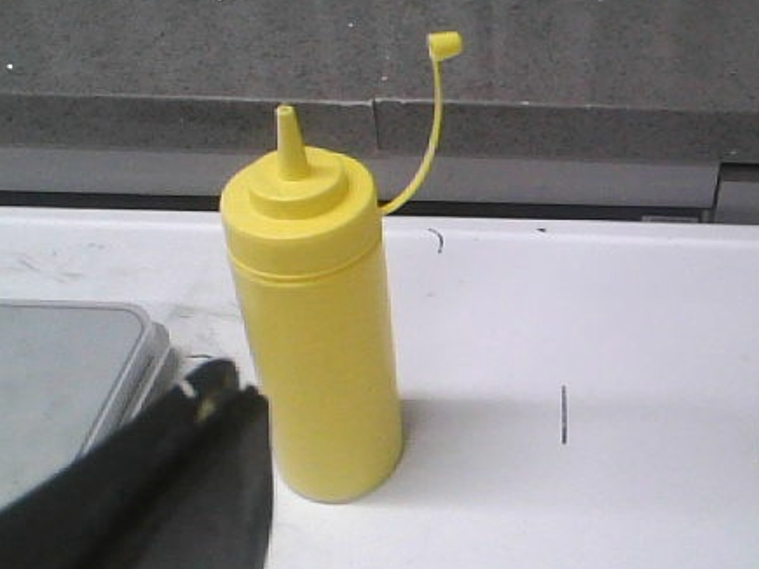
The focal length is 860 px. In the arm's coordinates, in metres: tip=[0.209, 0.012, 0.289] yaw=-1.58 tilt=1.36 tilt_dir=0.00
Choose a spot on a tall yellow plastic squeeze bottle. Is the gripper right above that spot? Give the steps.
Tall yellow plastic squeeze bottle: pixel (300, 215)
Going straight down, the gripper lands: below the picture
Offset right in the picture ≈ -0.083 m
Offset up in the picture ≈ 0.184 m
Picture right, in the arm's axes = (cos(yaw), sin(yaw)) = (cos(-1.58), sin(-1.58)) = (-0.009, -1.000)
Picture up, in the arm's axes = (-sin(yaw), cos(yaw)) = (1.000, -0.009)
Move = offset right × picture right + offset up × picture up = -0.083 × (-0.009, -1.000) + 0.184 × (1.000, -0.009) = (0.185, 0.081) m
Goal = tip + move = (0.209, 0.012) + (0.185, 0.081) = (0.394, 0.093) m
Distance to move = √(0.185² + 0.081²) = 0.202 m
Lined up (within 0.02 m)? 0.202 ≥ 0.02, so no
